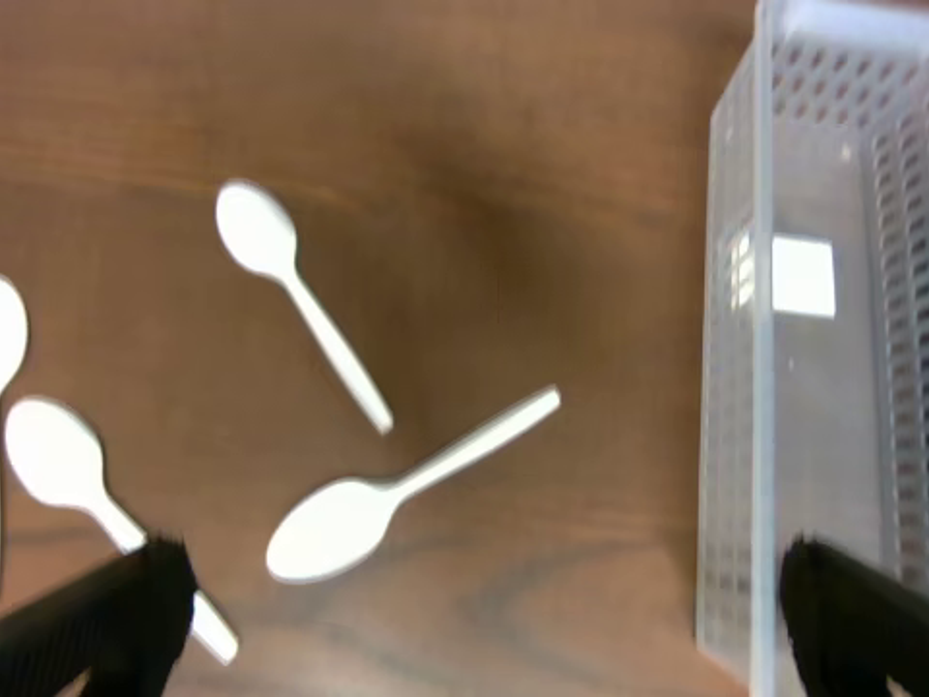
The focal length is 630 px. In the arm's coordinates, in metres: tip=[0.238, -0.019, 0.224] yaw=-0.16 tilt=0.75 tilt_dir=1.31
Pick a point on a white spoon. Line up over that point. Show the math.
White spoon: pixel (254, 221)
Going straight down, the gripper lands at: (435, 547)
Offset right in the picture ≈ -0.108 m
Offset up in the picture ≈ 0.176 m
Picture right, in the arm's axes = (cos(yaw), sin(yaw)) = (cos(-0.16), sin(-0.16)) = (0.987, -0.159)
Picture up, in the arm's axes = (-sin(yaw), cos(yaw)) = (0.159, 0.987)
Move = offset right × picture right + offset up × picture up = -0.108 × (0.987, -0.159) + 0.176 × (0.159, 0.987) = (-0.079, 0.191) m
Target = tip + move = (0.238, -0.019) + (-0.079, 0.191) = (0.159, 0.172) m
Distance to move = √((-0.079)² + 0.191²) = 0.207 m
Lined up before the move (within 0.02 m)? 0.207 ≥ 0.02, so no
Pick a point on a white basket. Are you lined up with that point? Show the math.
White basket: pixel (877, 436)
Going straight down, the gripper lands at: (435, 547)
Offset right in the picture ≈ 0.245 m
Offset up in the picture ≈ 0.061 m
Picture right, in the arm's axes = (cos(yaw), sin(yaw)) = (cos(-0.16), sin(-0.16)) = (0.987, -0.159)
Picture up, in the arm's axes = (-sin(yaw), cos(yaw)) = (0.159, 0.987)
Move = offset right × picture right + offset up × picture up = 0.245 × (0.987, -0.159) + 0.061 × (0.159, 0.987) = (0.252, 0.021) m
Target = tip + move = (0.238, -0.019) + (0.252, 0.021) = (0.490, 0.002) m
Distance to move = √(0.252² + 0.021²) = 0.253 m
Lined up (within 0.02 m)? 0.253 ≥ 0.02, so no
